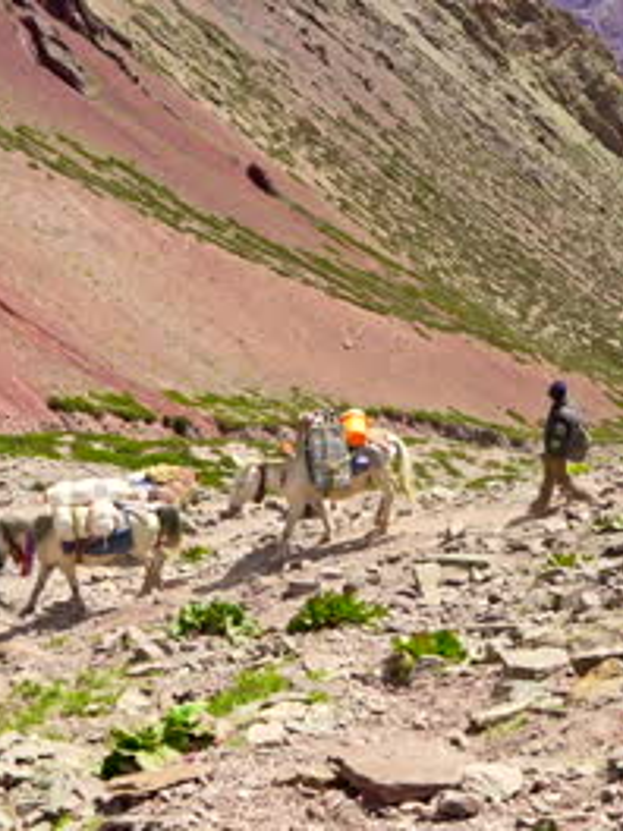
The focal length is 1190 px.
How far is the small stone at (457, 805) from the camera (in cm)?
802.7
